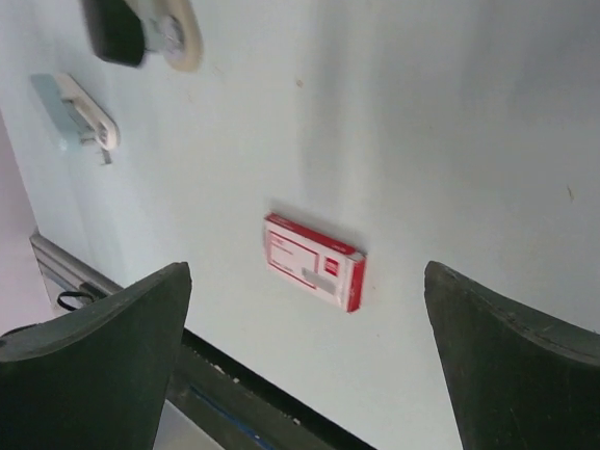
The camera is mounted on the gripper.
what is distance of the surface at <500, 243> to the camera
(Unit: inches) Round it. 7 inches
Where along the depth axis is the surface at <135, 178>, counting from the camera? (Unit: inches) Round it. 15 inches
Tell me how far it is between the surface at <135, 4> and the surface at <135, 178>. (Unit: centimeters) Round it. 18 centimeters
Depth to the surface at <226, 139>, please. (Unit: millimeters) 279 millimeters
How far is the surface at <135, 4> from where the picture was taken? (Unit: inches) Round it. 10 inches
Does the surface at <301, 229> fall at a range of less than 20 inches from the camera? Yes
